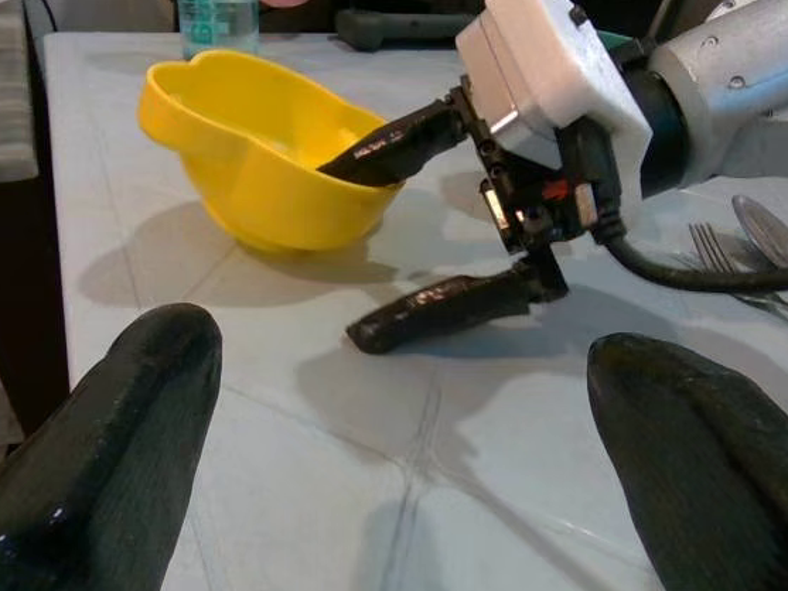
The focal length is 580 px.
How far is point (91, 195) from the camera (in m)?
0.310
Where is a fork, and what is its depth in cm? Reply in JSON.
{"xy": [708, 245], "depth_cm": 32.2}
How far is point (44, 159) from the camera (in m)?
0.380
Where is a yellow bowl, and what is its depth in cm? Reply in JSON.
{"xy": [283, 201], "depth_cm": 23.0}
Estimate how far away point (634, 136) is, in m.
0.172
